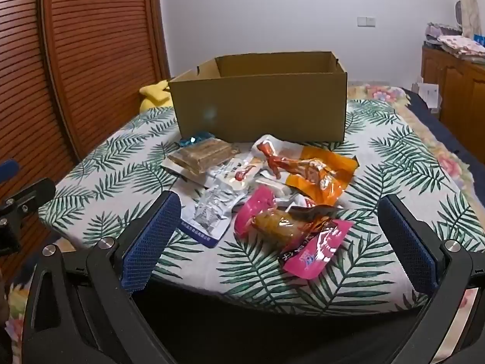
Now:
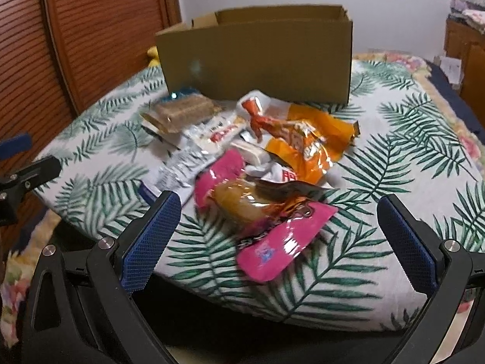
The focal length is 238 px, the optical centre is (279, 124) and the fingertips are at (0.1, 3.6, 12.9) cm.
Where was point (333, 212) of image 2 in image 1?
[350, 226]
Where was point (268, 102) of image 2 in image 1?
[281, 144]
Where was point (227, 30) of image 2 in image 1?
[238, 81]
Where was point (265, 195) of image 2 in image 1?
[297, 218]
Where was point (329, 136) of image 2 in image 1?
[339, 170]
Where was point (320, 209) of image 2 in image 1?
[342, 223]
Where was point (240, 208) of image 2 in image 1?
[281, 229]
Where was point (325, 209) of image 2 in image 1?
[345, 223]
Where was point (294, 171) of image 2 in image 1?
[313, 199]
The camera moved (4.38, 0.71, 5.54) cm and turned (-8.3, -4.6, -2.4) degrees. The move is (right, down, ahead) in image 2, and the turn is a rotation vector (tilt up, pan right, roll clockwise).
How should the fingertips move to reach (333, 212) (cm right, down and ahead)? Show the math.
In image 1: (350, 226)
Lens distortion: too large to triangulate
Depth ≈ 15.2 cm
Right of the camera ≈ 3.7 cm
Down from the camera ≈ 6.0 cm
From the fingertips = (right, down, depth) − fingertips = (3.7, 6.0, 15.2) − (0.1, 3.6, 12.9) = (3.6, 2.4, 2.3) cm
Is that point where the fingertips would close? no
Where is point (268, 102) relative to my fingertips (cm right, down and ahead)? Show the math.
In image 1: (281, 144)
Lens distortion: small
Without the rotation = (281, 144) rotated by (8.3, 4.6, 2.4) degrees = (300, 110)
Disparity in x = 300 − 268 = 32 px
Pixels from centre = 300 − 279 = 21 px
Depth = (focal length × move right − pixels from centre × move ahead) ÷ disparity = (238 × 4.38 − 21 × 5.54) ÷ 32 = (1042.44 − 116.34) ÷ 32 = 926.1 ÷ 32 = 28.9 cm
Right of the camera = (x − centre x) × depth ÷ focal length = (268 − 279) × 28.9 ÷ 238 = -1.3 cm
Down from the camera = (y − centre y) × depth ÷ focal length = (102 − 124) × 28.9 ÷ 238 = -2.7 cm
From the fingertips = (right, down, depth) − fingertips = (-1.3, -2.7, 28.9) − (0.1, 3.6, 12.9) = (-1.4, -6.3, 16.0) cm
Is that point where the fingertips would close? no
